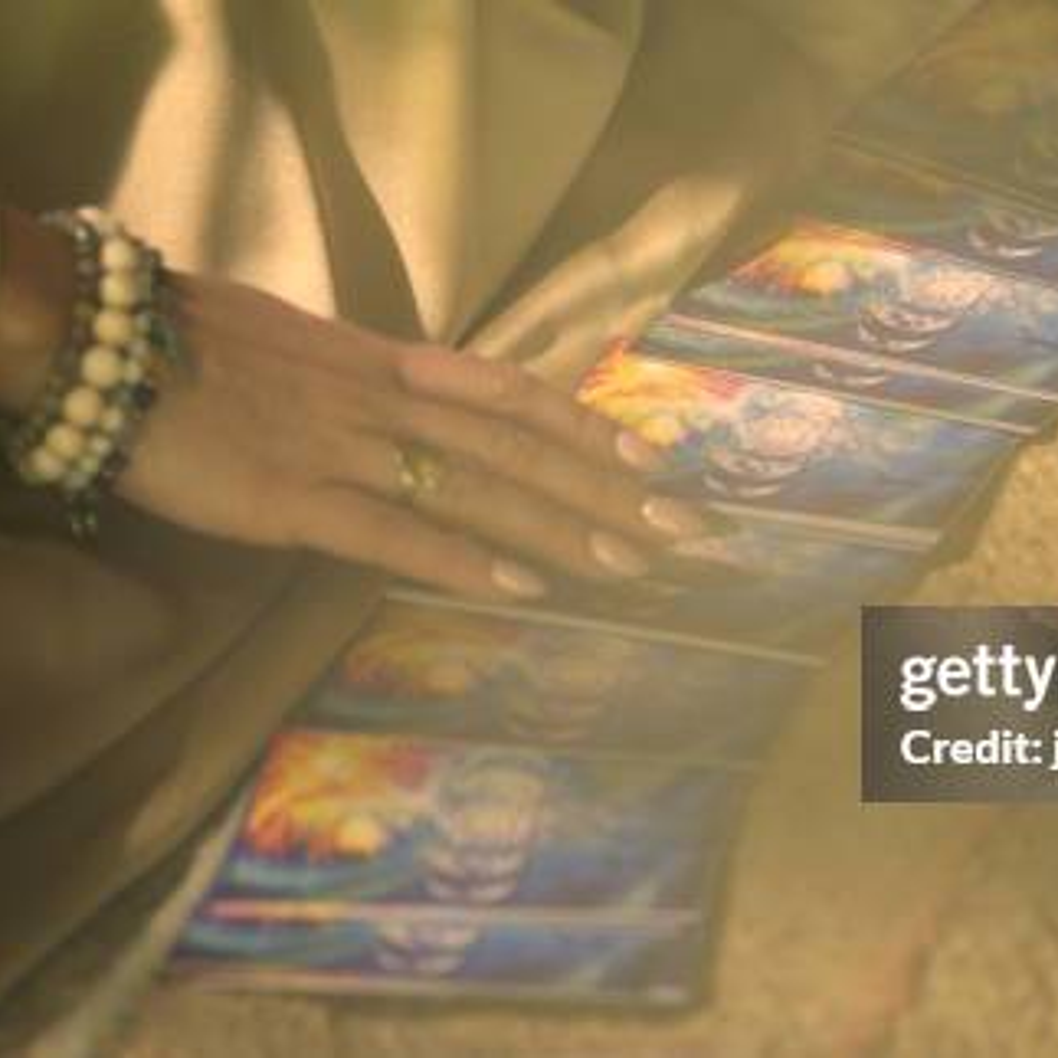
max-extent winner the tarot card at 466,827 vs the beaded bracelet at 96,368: the tarot card
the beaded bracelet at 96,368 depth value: 26 in
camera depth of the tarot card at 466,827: 27 in
